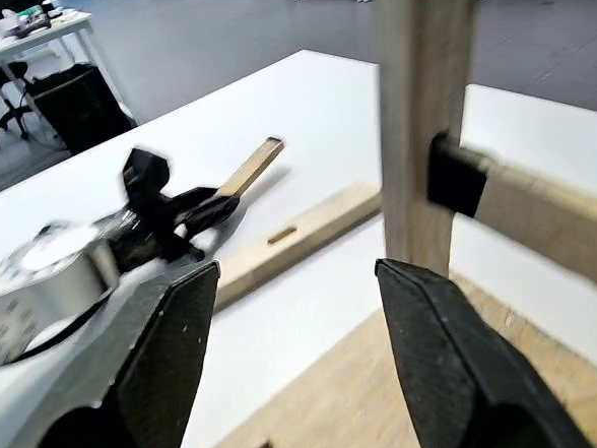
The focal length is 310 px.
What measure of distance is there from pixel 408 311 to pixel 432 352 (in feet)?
0.05

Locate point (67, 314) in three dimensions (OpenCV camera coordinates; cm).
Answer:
(-17.4, 6.8, 22.9)

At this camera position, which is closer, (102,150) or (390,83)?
(390,83)

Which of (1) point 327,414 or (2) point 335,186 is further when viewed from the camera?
(2) point 335,186

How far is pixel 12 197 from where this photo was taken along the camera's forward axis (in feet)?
1.65

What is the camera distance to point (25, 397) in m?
0.25

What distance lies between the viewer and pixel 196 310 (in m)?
0.08

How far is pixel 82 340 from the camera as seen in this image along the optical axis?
277mm

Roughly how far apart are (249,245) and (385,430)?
0.618ft

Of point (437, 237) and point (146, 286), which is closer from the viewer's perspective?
point (146, 286)

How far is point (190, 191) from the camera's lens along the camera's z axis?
0.34 metres

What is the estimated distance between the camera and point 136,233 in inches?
11.49

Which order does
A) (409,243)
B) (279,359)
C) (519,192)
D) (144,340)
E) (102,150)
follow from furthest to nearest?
(102,150), (279,359), (409,243), (519,192), (144,340)

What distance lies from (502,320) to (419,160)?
4.93 inches

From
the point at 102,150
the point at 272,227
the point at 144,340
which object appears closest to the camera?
the point at 144,340

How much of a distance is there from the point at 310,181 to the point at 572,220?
29.1cm

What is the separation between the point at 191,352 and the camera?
77mm

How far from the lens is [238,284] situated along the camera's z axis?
10.65 inches

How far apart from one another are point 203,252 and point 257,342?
0.13 metres

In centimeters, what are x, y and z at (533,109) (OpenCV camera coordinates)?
(29.0, -14.1, 39.2)

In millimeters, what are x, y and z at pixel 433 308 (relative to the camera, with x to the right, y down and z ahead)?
(29, 18, 65)

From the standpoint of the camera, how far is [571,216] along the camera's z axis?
0.11 m

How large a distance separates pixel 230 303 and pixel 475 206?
213 mm
